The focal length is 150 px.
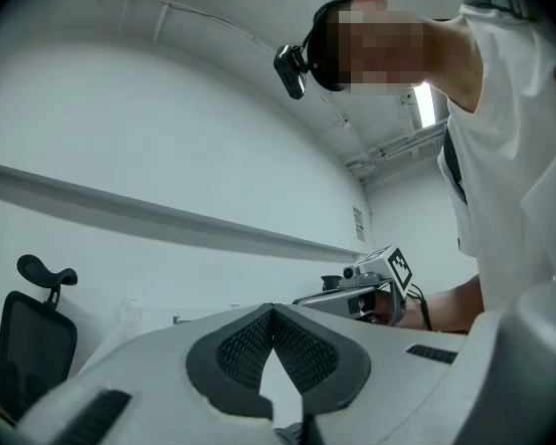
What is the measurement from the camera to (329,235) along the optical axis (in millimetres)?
1560

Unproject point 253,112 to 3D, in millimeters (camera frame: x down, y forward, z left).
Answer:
(-1046, 1264, 213)

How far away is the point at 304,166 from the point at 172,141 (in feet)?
3.930

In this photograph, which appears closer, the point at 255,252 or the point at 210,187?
the point at 210,187

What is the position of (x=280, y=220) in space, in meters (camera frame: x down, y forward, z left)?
(-0.016, 1.167, -0.016)

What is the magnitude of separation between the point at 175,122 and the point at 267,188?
2.647ft

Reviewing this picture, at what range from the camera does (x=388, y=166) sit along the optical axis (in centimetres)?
227.3

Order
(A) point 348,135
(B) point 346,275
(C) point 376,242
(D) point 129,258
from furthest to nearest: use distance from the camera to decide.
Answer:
1. (C) point 376,242
2. (A) point 348,135
3. (D) point 129,258
4. (B) point 346,275

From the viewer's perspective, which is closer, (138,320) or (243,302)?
(138,320)

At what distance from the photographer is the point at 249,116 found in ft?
3.997

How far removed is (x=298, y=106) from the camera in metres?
1.564

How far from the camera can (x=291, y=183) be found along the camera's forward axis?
134.8cm

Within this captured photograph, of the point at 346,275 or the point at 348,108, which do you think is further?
the point at 348,108

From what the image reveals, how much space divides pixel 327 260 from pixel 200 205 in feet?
4.764

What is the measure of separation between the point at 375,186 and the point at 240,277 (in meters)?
2.734

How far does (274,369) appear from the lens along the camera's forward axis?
516 mm

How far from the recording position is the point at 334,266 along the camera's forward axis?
1.764m

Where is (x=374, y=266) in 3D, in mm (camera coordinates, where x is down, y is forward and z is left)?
(60, 190, -136)

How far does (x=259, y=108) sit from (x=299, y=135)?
530 mm

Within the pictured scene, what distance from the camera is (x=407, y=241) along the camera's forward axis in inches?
78.41

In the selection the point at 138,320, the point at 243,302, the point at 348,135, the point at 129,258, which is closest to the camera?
the point at 138,320

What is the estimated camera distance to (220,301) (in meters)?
0.891

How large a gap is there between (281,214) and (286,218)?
57 mm
